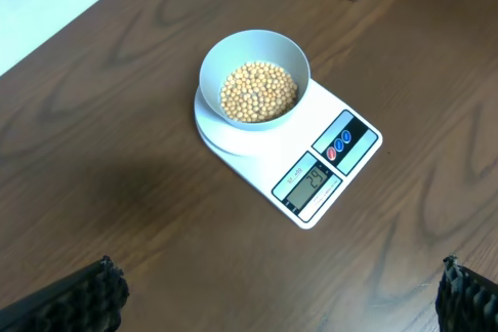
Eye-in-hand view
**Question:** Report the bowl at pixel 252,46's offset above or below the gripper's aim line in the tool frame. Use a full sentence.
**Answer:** In the end effector's frame, the bowl at pixel 252,46's up/down displacement from the approach line is 2.6 centimeters up.

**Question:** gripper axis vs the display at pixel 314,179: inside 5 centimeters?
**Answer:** nope

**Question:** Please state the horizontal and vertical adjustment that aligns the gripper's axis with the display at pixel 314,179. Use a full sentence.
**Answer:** It's 3.7 centimeters right and 11.5 centimeters down in the gripper's frame.

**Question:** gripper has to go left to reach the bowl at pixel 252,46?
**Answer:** yep

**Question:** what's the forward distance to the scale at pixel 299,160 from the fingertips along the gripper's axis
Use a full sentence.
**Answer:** To be level with the scale at pixel 299,160, the gripper must still advance 28.8 centimeters.

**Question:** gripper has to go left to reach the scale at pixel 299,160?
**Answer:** nope

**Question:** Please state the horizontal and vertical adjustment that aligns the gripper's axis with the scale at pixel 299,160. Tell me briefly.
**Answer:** Shift 2.0 centimeters right and 9.6 centimeters down.

